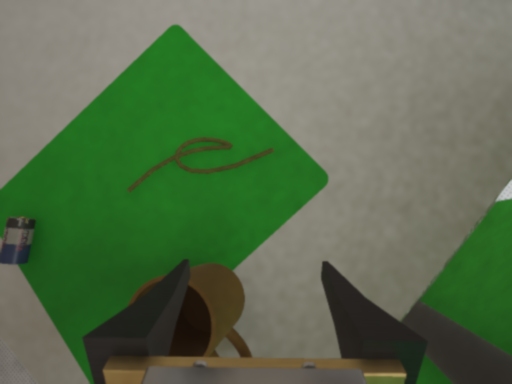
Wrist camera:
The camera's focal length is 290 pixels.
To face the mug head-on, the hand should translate 6.0 cm to the left and 12.5 cm down.
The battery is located 30.9 cm from the end effector's fingertips.
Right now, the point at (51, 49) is 41.0 cm from the gripper tips.
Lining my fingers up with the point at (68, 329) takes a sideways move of 20.5 cm to the left.
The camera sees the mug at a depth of 29.4 cm.
